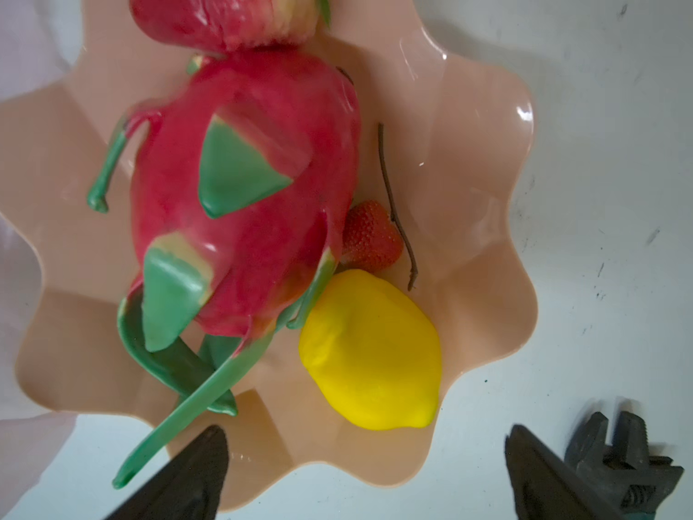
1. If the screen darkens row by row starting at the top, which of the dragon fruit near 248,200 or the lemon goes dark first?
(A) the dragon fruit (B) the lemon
A
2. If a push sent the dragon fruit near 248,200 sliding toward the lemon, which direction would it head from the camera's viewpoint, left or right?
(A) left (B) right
B
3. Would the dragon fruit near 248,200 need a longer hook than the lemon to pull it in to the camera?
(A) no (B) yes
A
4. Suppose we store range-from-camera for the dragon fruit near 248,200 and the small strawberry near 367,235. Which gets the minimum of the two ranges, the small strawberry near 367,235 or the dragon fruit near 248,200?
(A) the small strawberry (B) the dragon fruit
B
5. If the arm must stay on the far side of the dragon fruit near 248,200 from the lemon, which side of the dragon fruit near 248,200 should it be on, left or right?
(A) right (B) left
B
